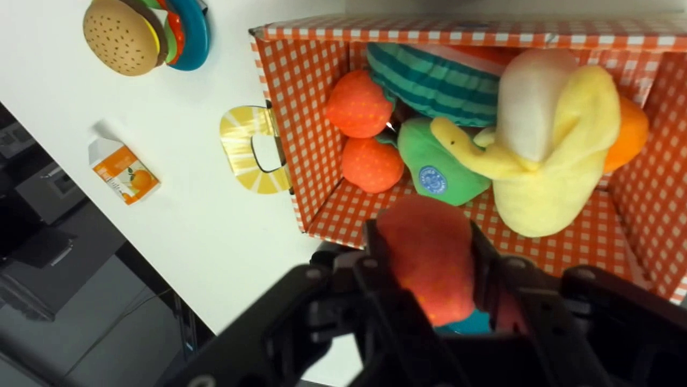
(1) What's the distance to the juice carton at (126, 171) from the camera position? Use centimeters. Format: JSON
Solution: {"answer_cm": 54.4}
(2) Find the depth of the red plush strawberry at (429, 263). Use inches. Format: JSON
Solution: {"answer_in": 5.9}
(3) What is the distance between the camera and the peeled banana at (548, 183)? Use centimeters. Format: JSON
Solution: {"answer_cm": 21.2}
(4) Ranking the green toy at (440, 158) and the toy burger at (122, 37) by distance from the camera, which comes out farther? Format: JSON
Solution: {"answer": "toy burger"}
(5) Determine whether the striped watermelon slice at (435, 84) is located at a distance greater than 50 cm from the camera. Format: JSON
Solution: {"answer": false}
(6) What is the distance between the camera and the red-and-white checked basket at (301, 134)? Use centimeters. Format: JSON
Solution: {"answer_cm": 30.2}
